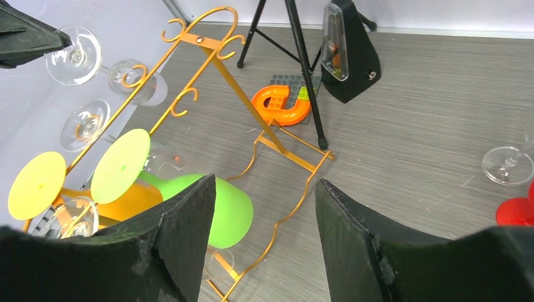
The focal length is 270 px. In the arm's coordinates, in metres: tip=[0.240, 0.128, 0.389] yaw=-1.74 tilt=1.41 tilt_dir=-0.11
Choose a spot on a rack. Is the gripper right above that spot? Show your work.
Rack: at (212, 46)
Spot straight below the gripper: (343, 265)
Error right in the image ≈ -0.076 m
Error up in the image ≈ 0.184 m
Image right, in the arm's axes = (cos(yaw), sin(yaw)) = (cos(-1.74), sin(-1.74)) = (-0.168, -0.986)
Image up, in the arm's axes = (-sin(yaw), cos(yaw)) = (0.986, -0.168)
Move = error right × image right + error up × image up = -0.076 × (-0.168, -0.986) + 0.184 × (0.986, -0.168) = (0.194, 0.044) m
Goal = tip + move = (0.240, 0.128) + (0.194, 0.044) = (0.434, 0.172) m
Distance to move = √(0.194² + 0.044²) = 0.199 m
Lined up (within 0.02 m)? 0.199 ≥ 0.02, so no
